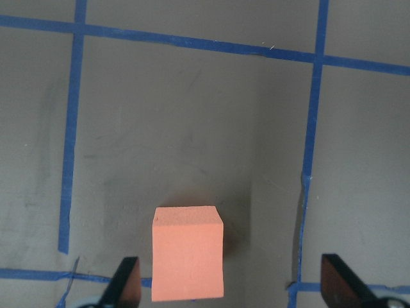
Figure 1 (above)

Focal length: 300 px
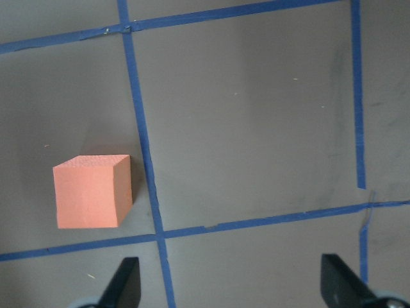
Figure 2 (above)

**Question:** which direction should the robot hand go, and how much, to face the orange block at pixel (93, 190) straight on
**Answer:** Left by 12.1 cm, then up by 1.0 cm.

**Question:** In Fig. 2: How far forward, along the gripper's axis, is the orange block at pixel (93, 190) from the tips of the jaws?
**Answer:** 12.5 cm.

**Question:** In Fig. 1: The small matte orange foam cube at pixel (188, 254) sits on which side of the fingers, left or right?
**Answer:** Left.

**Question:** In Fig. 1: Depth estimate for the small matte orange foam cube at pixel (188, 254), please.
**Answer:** 24.0 cm.

